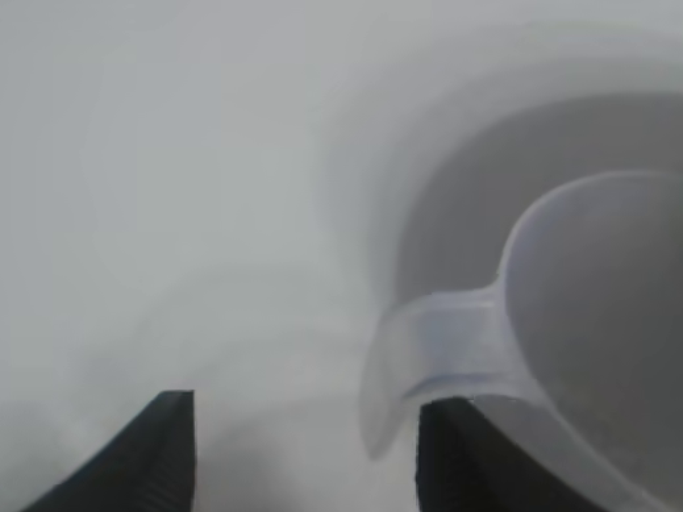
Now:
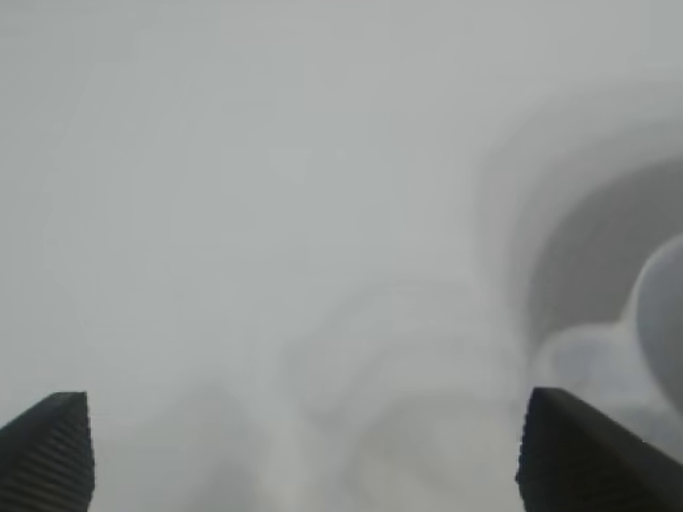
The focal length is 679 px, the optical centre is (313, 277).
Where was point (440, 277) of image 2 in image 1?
[301, 234]
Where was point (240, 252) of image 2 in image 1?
[48, 226]
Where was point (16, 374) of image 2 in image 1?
out of view
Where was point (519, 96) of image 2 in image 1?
[376, 16]
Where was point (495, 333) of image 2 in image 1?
[370, 296]
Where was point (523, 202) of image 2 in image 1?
[390, 137]
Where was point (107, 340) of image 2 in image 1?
out of view
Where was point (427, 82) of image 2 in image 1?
[270, 4]
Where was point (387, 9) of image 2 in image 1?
out of view
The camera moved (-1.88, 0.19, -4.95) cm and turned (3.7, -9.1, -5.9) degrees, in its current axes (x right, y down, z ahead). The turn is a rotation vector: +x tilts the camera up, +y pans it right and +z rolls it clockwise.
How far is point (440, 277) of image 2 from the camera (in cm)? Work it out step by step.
Same point in image 1: (301, 234)
Lens distortion: small
Without the rotation = (301, 234) rotated by (-3.7, 9.1, 5.9) degrees = (412, 282)
Shift in x = 412 - 440 = -28 px
Pixels from centre = 412 - 313 = 99 px
Depth = (focal length * move right - pixels from centre * move ahead) / shift = (679 * (-1.88) - 99 * (-4.95)) / (-28) = (-1276.52 - (-490.05)) / (-28) = -786.47 / (-28) = 28.1 cm
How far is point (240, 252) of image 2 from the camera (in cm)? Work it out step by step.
Same point in image 1: (48, 226)
Lens distortion: small
Without the rotation = (48, 226) rotated by (-3.7, 9.1, 5.9) degrees = (171, 251)
Shift in x = 171 - 240 = -69 px
Pixels from centre = 171 - 313 = -142 px
Depth = (focal length * move right - pixels from centre * move ahead) / shift = (679 * (-1.88) - (-142) * (-4.95)) / (-69) = (-1276.52 - 702.9) / (-69) = -1979.42 / (-69) = 28.7 cm
